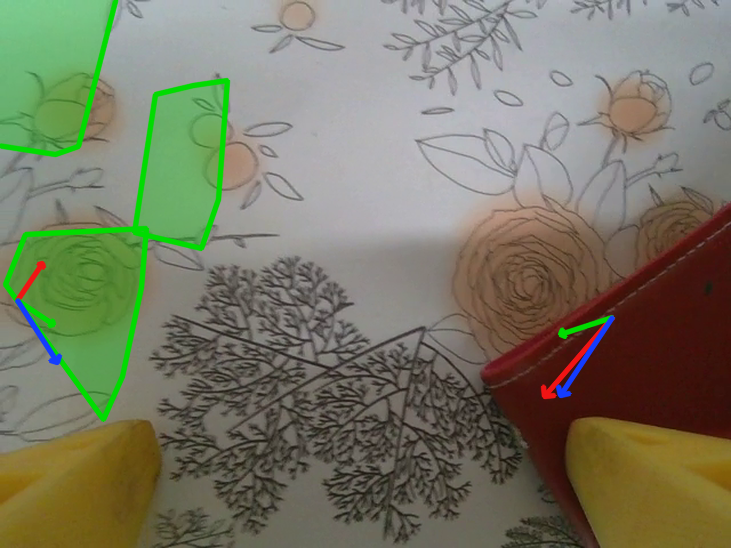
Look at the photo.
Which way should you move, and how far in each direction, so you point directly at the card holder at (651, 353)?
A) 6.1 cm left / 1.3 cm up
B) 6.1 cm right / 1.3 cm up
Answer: B) 6.1 cm right / 1.3 cm up
